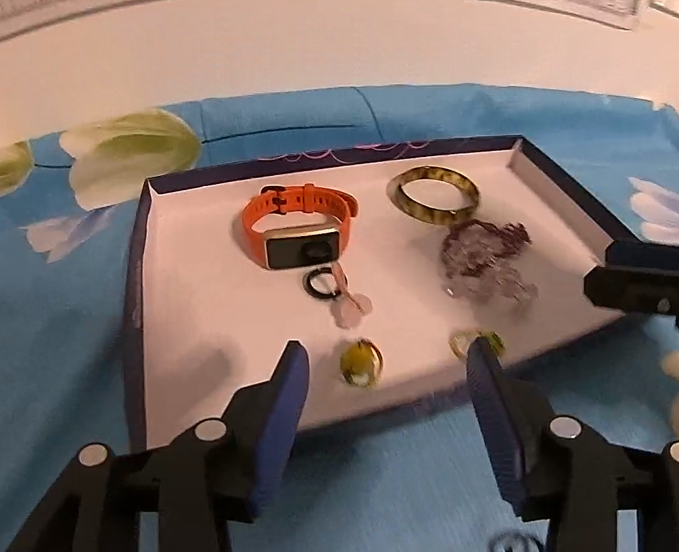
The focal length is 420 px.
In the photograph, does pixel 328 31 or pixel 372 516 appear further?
pixel 328 31

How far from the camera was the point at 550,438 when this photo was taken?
71mm

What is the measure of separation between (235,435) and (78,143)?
0.310 meters

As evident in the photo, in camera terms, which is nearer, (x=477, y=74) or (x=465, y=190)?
(x=465, y=190)

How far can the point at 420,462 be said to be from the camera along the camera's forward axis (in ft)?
0.524

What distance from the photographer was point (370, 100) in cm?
33.2

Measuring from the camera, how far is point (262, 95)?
1.038ft

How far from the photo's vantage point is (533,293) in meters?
0.225

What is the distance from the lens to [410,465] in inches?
6.27

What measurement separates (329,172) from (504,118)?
0.208m

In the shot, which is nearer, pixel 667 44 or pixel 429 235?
pixel 429 235

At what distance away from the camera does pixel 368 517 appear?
5.66 inches

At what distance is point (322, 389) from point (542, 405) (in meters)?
0.115

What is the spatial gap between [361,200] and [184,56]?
0.604 feet

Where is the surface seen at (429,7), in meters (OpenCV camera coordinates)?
(0.072, -0.231, 0.300)

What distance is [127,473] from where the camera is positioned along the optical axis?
0.240 feet

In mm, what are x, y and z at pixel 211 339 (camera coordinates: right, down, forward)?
(-64, 32, 200)
